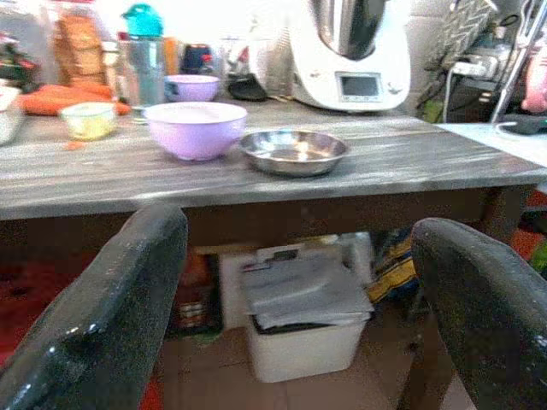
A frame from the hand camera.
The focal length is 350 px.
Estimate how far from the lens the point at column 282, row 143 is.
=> 527 mm
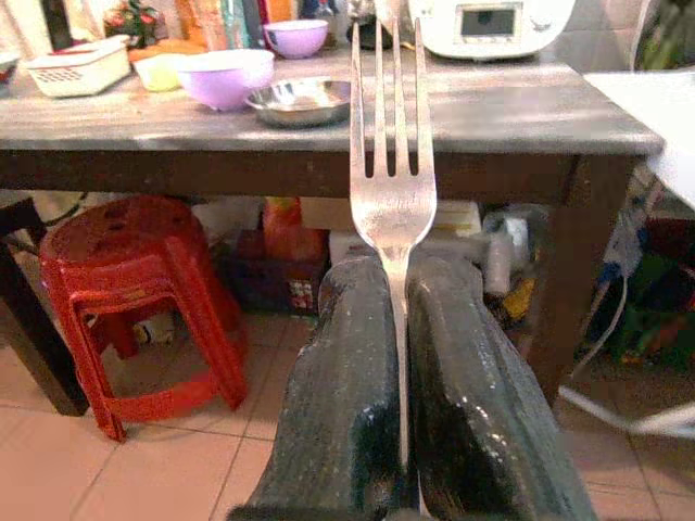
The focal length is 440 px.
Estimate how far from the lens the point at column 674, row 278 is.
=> 901 mm
